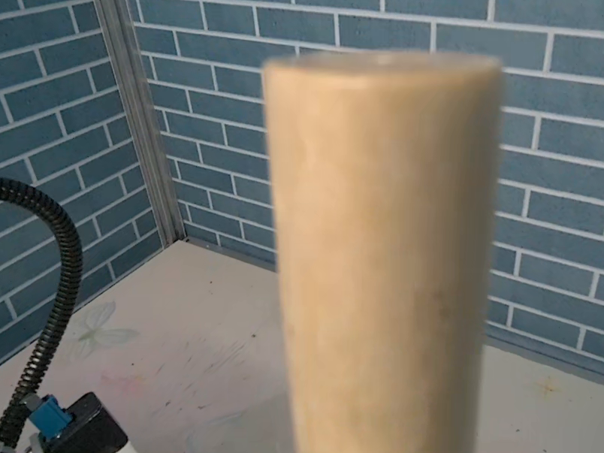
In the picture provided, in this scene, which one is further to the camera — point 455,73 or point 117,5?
point 117,5

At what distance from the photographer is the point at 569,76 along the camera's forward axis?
482mm

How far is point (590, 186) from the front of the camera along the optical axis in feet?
1.695

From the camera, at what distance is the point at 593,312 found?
0.579 m

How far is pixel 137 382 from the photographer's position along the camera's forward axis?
0.685 metres

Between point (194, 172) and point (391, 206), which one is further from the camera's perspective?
point (194, 172)

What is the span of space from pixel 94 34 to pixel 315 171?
2.814 feet

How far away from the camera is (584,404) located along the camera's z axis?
55.8 cm

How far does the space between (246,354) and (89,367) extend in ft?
0.673

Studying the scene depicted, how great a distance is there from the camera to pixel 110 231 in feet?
2.967

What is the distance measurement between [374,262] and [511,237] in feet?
1.992

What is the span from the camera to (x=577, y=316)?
0.593m

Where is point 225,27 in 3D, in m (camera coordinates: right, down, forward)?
(-0.099, -0.255, 0.716)

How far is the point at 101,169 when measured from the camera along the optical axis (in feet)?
2.843

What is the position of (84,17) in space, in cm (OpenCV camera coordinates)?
(-30.9, -28.5, 79.1)

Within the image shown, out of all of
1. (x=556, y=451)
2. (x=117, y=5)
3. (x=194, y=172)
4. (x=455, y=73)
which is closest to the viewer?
(x=455, y=73)

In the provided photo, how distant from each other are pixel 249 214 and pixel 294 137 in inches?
32.32

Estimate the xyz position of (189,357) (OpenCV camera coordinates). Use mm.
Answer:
(-143, 164, 707)

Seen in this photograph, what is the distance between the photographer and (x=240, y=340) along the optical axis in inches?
28.46

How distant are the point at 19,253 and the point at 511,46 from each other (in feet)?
2.340

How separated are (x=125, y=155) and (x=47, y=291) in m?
0.232

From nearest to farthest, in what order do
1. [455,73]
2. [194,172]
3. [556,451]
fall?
1. [455,73]
2. [556,451]
3. [194,172]
